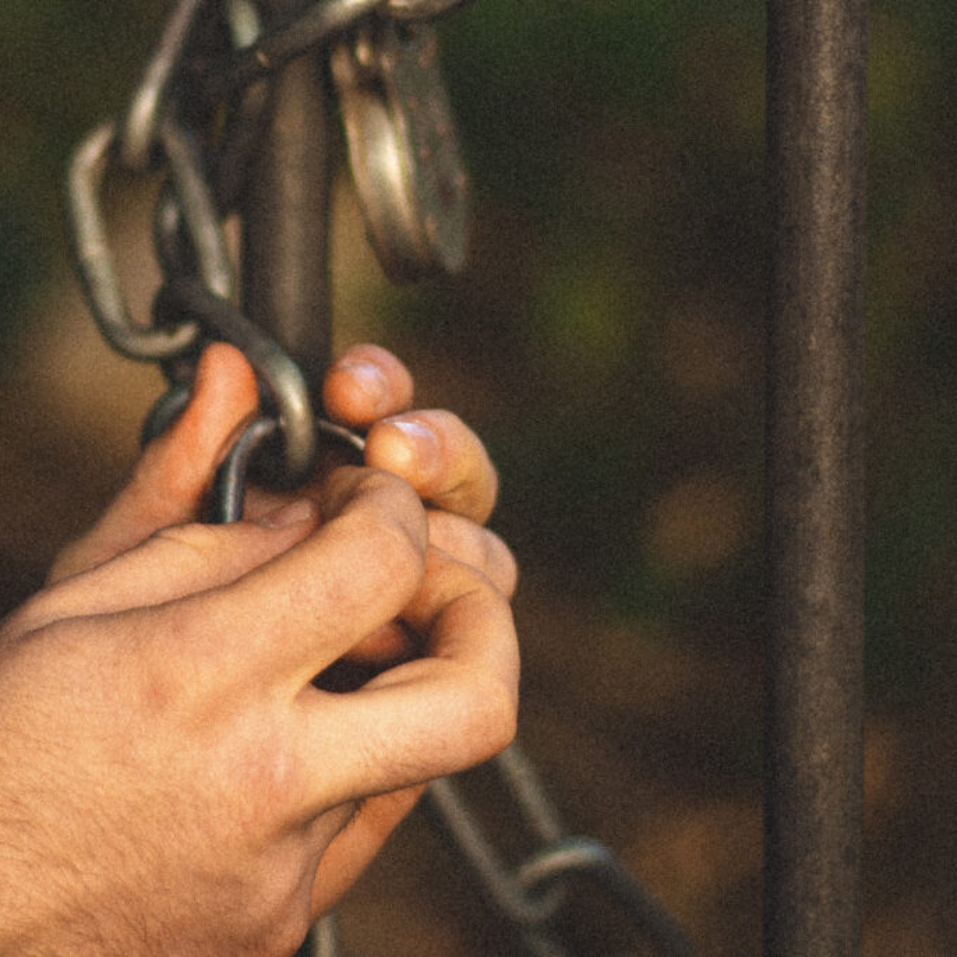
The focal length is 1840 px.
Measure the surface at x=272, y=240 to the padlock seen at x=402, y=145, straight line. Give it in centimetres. 4.0
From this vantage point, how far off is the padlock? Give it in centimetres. 44.7
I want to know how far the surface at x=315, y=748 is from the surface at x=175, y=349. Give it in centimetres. 10.6
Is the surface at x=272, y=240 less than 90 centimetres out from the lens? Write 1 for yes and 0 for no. 1
